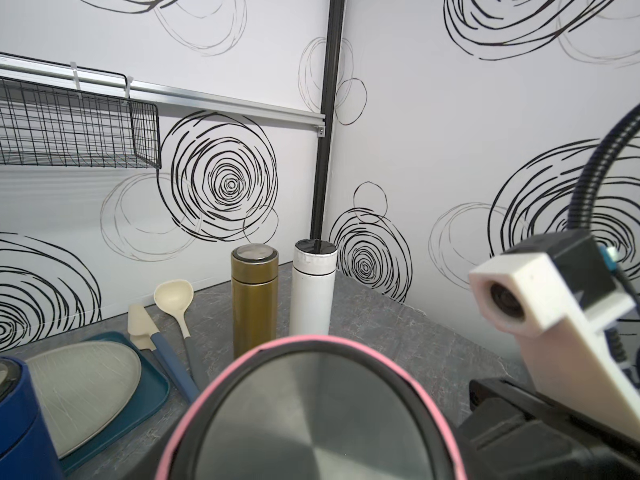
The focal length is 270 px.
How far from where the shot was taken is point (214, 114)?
24.49 inches

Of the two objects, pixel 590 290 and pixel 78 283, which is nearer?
pixel 590 290

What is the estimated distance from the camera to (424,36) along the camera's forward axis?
2.037 feet

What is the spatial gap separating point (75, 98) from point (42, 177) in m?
0.144

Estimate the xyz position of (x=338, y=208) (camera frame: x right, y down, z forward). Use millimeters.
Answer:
(59, -97, 886)

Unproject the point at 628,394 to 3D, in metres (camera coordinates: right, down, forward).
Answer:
(0.123, 0.058, 0.109)

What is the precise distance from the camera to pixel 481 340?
63.8 centimetres

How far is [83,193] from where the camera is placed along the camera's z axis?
1.644ft

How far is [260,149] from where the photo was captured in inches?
28.69

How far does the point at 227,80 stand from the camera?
0.617 m

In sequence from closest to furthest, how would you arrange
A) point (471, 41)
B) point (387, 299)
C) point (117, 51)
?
point (117, 51), point (471, 41), point (387, 299)

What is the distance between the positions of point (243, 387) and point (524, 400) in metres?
0.156

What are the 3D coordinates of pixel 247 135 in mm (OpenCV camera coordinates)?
(-188, -253, 692)

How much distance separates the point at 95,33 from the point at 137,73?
0.072m

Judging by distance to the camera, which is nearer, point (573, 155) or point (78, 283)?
point (573, 155)

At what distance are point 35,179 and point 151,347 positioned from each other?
0.337 meters

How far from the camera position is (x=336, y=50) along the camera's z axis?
778 millimetres

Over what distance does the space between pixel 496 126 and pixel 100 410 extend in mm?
810

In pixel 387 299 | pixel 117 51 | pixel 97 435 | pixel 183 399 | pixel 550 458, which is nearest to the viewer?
pixel 550 458

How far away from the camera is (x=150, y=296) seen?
62.6cm

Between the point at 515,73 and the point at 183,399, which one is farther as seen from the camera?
the point at 515,73

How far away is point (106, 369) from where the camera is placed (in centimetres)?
41.0
